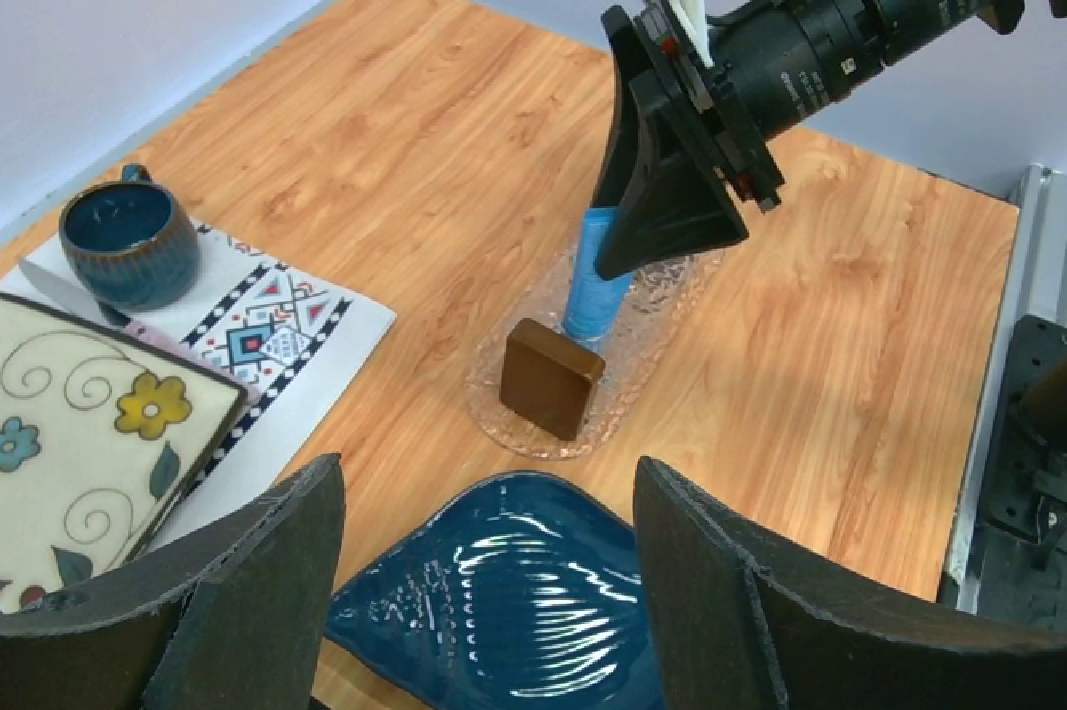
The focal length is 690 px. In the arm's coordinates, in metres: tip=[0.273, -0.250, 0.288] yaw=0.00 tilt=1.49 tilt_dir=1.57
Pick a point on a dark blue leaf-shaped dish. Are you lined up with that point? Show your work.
Dark blue leaf-shaped dish: at (493, 614)
Where the gripper would land if it went straight down: (484, 698)
Gap right in the image ~ 0.005 m
Gap up in the image ~ 0.044 m
Image right, in the arm's axes = (cos(yaw), sin(yaw)) = (cos(0.00), sin(0.00)) = (1.000, 0.000)
Image up, in the arm's axes = (-sin(yaw), cos(yaw)) = (0.000, 1.000)
Move = gap right * image right + gap up * image up = 0.005 * (1.000, 0.000) + 0.044 * (0.000, 1.000) = (0.005, 0.044) m
Target = tip + move = (0.273, -0.250) + (0.005, 0.044) = (0.278, -0.206) m
Length of the move = sqrt(0.005**2 + 0.044**2) = 0.044 m
Lined up (within 0.02 m)? 0.044 >= 0.02, so no
